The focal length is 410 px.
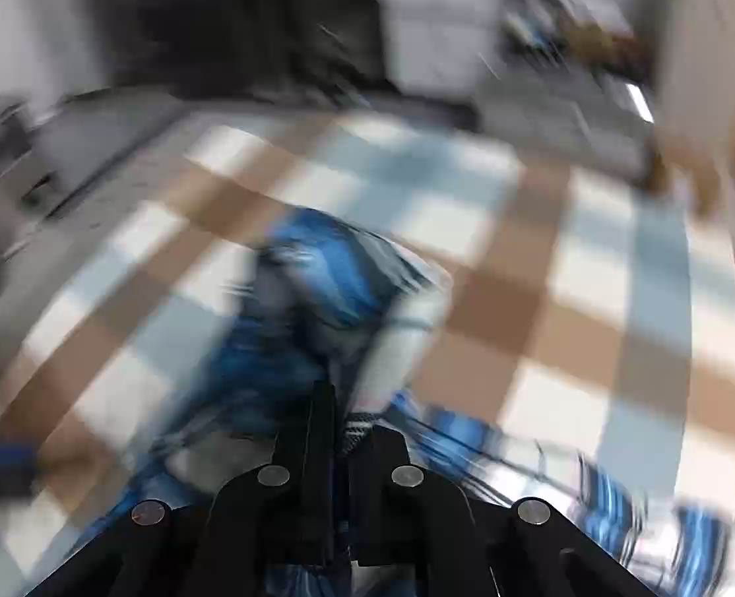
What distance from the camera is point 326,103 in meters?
1.363

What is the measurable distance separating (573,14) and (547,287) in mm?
1074

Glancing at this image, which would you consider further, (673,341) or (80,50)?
(80,50)

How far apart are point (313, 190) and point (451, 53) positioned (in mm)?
878

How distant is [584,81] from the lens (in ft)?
2.466

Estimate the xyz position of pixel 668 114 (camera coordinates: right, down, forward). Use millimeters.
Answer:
(791, -464, 765)

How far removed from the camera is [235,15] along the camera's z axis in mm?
1142

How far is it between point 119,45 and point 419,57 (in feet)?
4.811

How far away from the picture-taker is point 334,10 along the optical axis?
128.0 cm

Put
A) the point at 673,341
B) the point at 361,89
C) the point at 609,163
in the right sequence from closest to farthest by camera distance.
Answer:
1. the point at 673,341
2. the point at 609,163
3. the point at 361,89

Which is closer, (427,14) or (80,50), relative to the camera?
(427,14)

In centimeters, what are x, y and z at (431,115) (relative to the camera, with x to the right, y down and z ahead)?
(21.1, -57.5, 119.6)

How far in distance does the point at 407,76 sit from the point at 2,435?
126.1 centimetres

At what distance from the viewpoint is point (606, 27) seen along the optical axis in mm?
800

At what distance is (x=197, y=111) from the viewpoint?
4.603 feet

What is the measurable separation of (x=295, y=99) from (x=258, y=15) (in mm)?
372

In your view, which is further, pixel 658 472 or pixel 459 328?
pixel 459 328

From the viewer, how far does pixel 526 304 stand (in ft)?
0.953

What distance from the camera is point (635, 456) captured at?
0.205 metres

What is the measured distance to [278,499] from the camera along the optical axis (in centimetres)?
7.3

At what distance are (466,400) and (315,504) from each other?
0.625 feet

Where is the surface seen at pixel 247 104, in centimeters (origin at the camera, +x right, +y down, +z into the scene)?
(-45.5, -75.2, 141.2)

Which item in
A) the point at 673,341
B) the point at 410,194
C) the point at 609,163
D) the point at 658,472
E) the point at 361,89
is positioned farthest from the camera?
the point at 361,89
